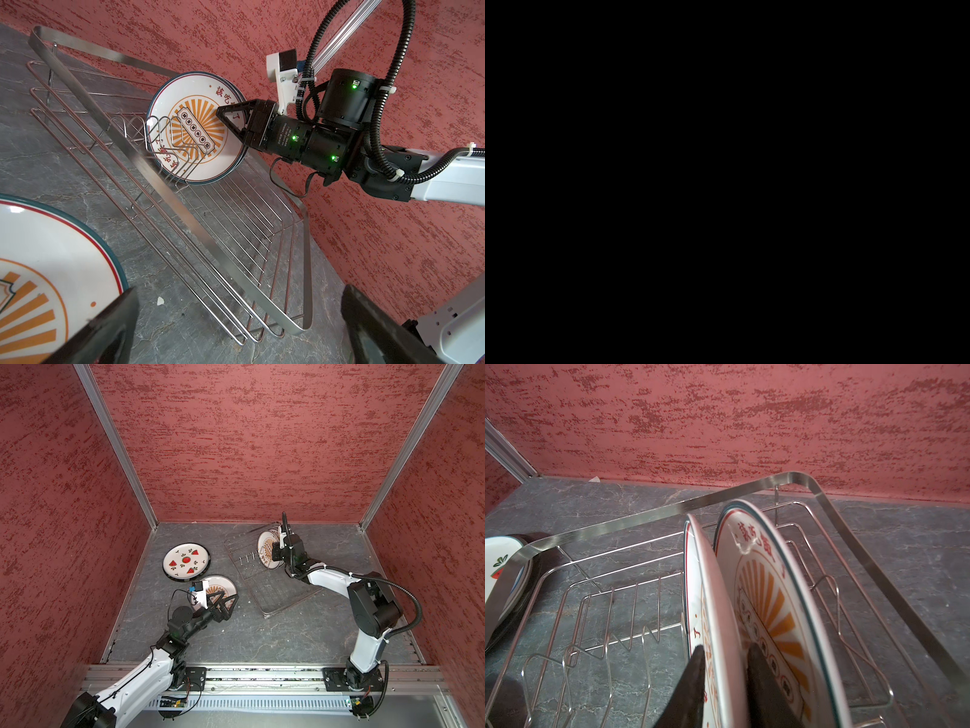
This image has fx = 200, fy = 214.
Q1. I'm trying to figure out if pixel [899, 378] or pixel [506, 529] is closer to the camera. Which?
A1. pixel [899, 378]

Q2. Could you check which is nearer to the camera, pixel [799, 407] or pixel [635, 394]?
A2. pixel [799, 407]

Q3. which is deeper pixel [580, 680] or pixel [776, 541]
A3. pixel [580, 680]

Q4. Quick check: how far is pixel [799, 407] from pixel [776, 541]? Roughly is fine.
A4. 25 centimeters

Q5. Pixel [552, 626] is how far from the camera? Roughly is fine.
A5. 27 centimeters

